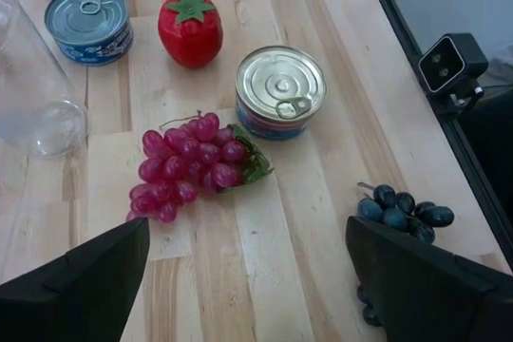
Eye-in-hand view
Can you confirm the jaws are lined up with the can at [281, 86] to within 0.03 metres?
Nope
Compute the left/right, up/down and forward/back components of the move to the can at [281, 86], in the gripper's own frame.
0.044 metres to the right, 0.034 metres up, 0.199 metres forward
